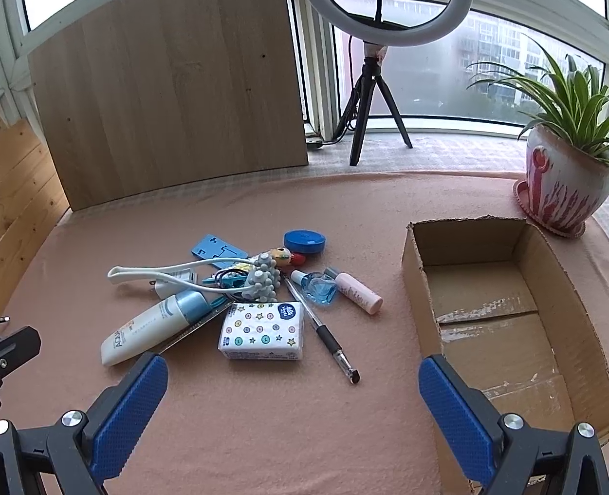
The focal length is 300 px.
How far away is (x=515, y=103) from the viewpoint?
560 millimetres

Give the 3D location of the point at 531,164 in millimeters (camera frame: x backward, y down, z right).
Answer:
(-339, -128, 336)

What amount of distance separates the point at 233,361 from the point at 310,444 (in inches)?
4.34

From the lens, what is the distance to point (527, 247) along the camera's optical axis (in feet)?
0.94

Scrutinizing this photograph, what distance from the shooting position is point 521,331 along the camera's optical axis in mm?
250

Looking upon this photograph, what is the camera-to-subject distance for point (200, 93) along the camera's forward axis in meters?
0.44

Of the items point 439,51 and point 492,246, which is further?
point 439,51

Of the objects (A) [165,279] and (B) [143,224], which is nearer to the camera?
(A) [165,279]

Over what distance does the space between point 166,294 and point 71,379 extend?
0.561 ft

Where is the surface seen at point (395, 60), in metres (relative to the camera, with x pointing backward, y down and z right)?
(-0.525, -0.397, 0.193)

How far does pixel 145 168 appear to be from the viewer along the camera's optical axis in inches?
20.15

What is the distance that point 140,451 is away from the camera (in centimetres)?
20.4

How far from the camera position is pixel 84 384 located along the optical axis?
254 mm

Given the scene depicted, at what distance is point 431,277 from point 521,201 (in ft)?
0.84

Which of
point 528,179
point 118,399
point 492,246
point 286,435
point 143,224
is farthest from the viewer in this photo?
point 143,224

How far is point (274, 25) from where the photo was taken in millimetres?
387

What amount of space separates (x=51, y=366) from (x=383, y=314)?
1.396 ft
